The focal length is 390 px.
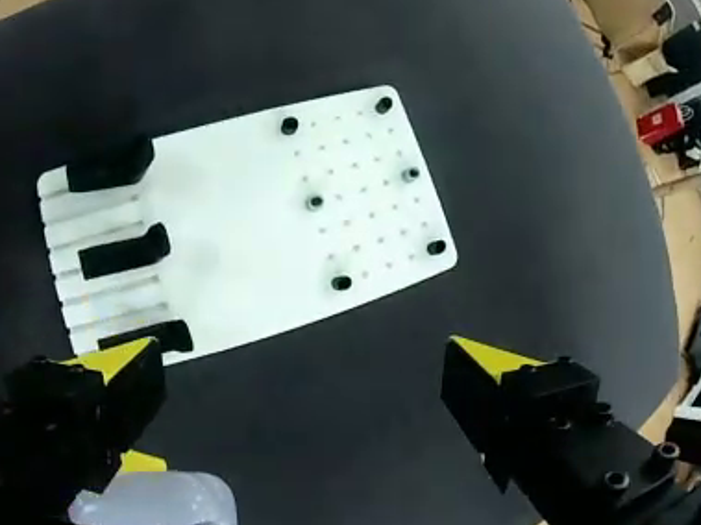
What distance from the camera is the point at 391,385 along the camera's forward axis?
292 mm

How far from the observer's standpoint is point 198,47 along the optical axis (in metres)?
0.264

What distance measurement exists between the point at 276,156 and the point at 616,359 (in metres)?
0.430

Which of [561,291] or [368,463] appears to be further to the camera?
[561,291]

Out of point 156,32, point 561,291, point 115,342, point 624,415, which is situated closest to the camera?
point 115,342

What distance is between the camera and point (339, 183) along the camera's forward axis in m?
0.283

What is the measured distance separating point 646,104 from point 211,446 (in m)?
2.471

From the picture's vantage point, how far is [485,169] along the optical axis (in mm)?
329

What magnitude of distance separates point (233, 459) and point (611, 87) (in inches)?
23.95

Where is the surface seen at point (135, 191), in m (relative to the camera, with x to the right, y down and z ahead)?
(-0.149, -0.046, 0.240)

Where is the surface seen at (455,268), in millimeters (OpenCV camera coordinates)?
(86, 7, 313)

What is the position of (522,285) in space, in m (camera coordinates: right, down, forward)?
(0.156, 0.025, 0.333)

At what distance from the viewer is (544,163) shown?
35.4 cm

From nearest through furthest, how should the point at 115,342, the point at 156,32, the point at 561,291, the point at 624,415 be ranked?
1. the point at 115,342
2. the point at 156,32
3. the point at 561,291
4. the point at 624,415

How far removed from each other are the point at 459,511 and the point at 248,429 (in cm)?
21.4

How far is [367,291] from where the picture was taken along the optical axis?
285mm

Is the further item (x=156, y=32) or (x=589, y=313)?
(x=589, y=313)

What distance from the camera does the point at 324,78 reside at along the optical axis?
29.1 centimetres

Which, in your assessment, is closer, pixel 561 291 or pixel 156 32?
pixel 156 32

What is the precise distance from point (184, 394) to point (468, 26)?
42.6 cm

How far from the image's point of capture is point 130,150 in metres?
0.213

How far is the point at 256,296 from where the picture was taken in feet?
0.860
